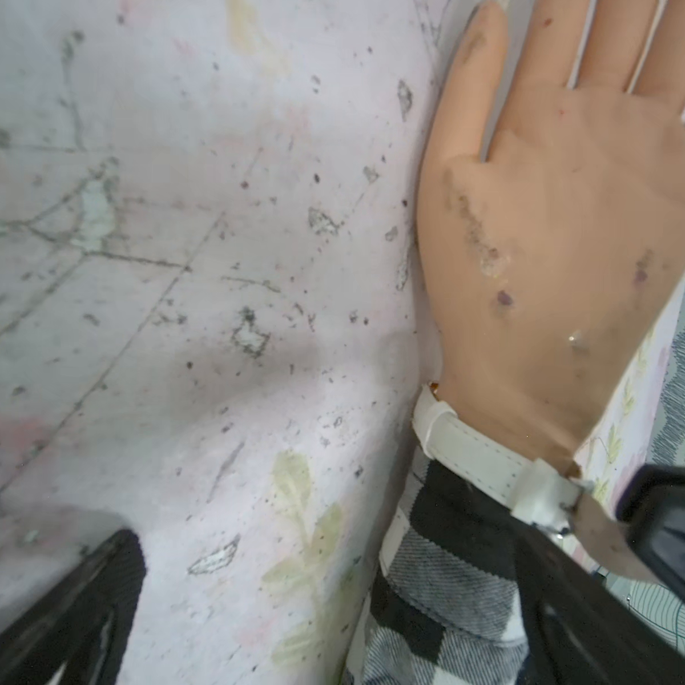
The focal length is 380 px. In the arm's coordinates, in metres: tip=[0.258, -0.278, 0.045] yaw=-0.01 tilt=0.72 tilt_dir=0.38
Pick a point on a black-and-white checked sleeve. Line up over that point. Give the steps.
Black-and-white checked sleeve: at (439, 631)
Going straight down, the gripper lands at: (266, 492)
Offset right in the picture ≈ 0.049 m
Offset up in the picture ≈ -0.056 m
Picture right, in the arm's axes = (cos(yaw), sin(yaw)) = (cos(-0.01), sin(-0.01)) = (1.000, -0.010)
Picture up, in the arm's axes = (-sin(yaw), cos(yaw)) = (0.010, 1.000)
Move = offset right * picture right + offset up * picture up = 0.049 * (1.000, -0.010) + (-0.056) * (0.010, 1.000) = (0.048, -0.056) m
Goal = tip + move = (0.258, -0.278) + (0.048, -0.056) = (0.306, -0.334) m
Distance to move = sqrt(0.048^2 + (-0.056)^2) = 0.074 m
Lined up before moving (within 0.02 m)? 0.074 >= 0.02, so no
